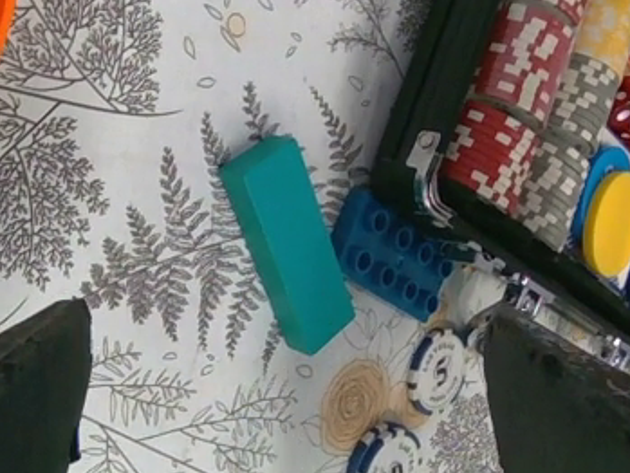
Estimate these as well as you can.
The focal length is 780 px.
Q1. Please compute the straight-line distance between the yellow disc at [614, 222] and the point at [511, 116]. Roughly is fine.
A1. About 107 mm apart.

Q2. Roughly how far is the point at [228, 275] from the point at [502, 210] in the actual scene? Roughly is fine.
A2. approx 104 mm

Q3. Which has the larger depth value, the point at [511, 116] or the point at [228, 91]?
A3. The point at [511, 116] is further away.

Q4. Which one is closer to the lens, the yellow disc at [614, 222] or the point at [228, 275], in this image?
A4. The point at [228, 275] is the nearer one.

